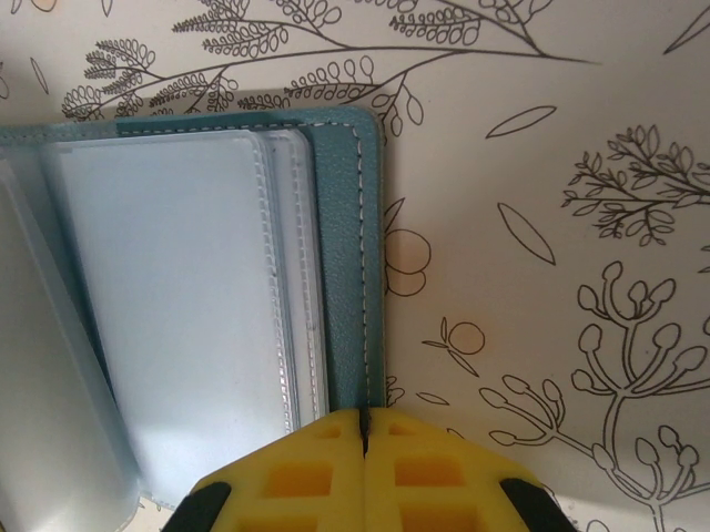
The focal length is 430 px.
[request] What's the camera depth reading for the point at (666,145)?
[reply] Approximately 0.064 m.
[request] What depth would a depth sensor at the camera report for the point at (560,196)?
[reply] 0.071 m or so.
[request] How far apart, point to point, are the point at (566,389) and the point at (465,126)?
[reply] Roughly 0.051 m.
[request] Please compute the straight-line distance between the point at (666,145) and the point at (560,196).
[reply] I'd say 0.016 m.
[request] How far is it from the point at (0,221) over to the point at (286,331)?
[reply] That's roughly 0.072 m.
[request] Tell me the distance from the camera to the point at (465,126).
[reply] 0.073 m, roughly.
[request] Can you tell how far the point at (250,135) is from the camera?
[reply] The point at (250,135) sits about 0.080 m away.
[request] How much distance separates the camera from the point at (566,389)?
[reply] Roughly 0.079 m.
